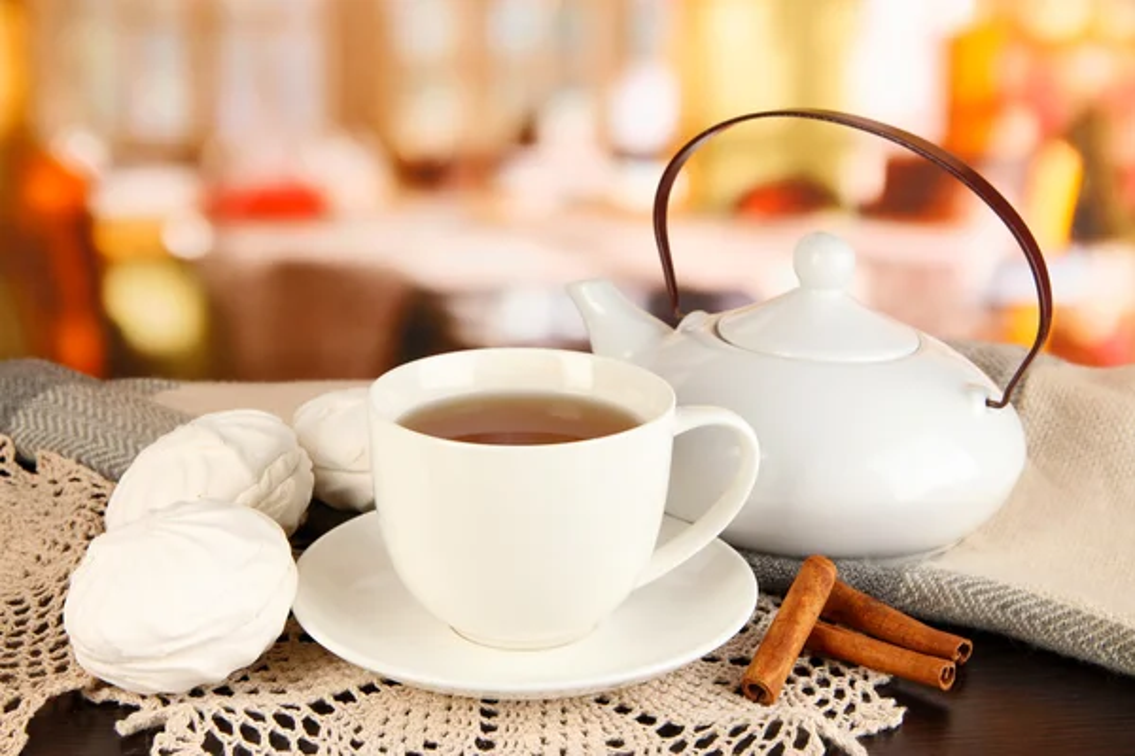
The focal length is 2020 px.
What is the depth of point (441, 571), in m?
0.670
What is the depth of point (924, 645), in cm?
71.1
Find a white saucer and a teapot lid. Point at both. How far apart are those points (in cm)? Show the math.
White saucer: at (466, 668), depth ≈ 66.9 cm
Teapot lid: at (820, 314), depth ≈ 78.1 cm
Offset across the image ≈ 17.9 cm
Depth offset = 78.1 − 66.9 = 11.2 cm
Total distance = √(offset across the image² + depth offset²) = √(17.9² + 11.2²) = 21.1 cm
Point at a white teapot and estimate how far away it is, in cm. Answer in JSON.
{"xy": [831, 397], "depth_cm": 75.6}
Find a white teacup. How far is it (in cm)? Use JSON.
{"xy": [536, 496], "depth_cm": 64.9}
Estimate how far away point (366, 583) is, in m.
0.726
